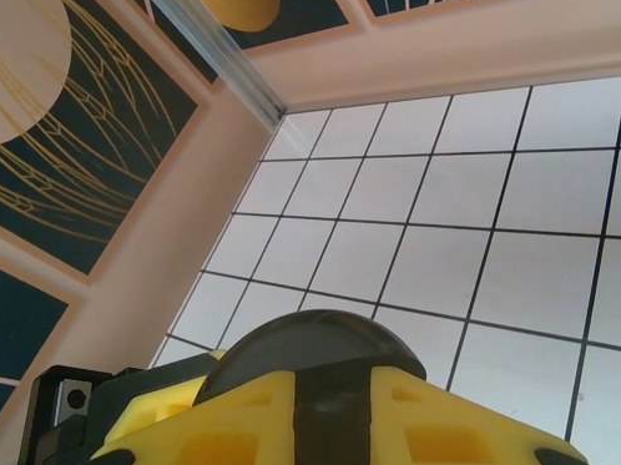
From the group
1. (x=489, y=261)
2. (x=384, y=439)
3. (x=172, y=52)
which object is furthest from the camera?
(x=172, y=52)

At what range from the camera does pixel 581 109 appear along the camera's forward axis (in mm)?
512

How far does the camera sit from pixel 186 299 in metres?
0.707

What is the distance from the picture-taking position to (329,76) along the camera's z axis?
761 mm

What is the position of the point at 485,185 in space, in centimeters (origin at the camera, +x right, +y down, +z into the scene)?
(19.0, -5.2, 52.9)

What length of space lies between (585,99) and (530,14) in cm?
11.2

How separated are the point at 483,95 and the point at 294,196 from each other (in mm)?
282

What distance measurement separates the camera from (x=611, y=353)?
38.0cm

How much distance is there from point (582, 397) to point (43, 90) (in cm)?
66.4

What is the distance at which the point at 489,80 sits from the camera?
610mm

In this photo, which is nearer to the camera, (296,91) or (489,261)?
(489,261)

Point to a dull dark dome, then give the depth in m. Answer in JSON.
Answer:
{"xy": [303, 343], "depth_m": 0.116}

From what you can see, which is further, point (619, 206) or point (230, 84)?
point (230, 84)

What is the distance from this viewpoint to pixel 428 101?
651mm

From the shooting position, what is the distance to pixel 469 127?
0.586 m

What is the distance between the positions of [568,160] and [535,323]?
0.178m

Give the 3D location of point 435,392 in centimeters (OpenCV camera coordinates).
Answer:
(2.0, 2.6, 8.0)

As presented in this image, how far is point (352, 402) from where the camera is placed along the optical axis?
9.4 centimetres
